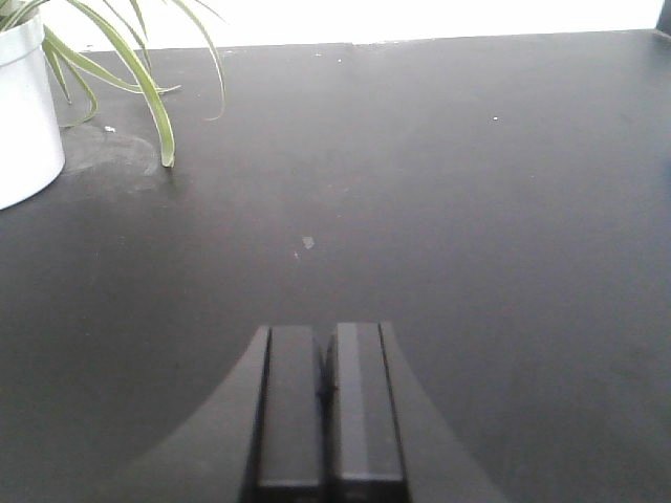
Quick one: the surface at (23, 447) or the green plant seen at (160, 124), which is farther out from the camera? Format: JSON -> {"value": "green plant seen at (160, 124)"}
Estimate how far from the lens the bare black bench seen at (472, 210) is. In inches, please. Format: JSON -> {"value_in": 15.8}
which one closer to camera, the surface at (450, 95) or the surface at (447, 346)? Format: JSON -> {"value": "surface at (447, 346)"}
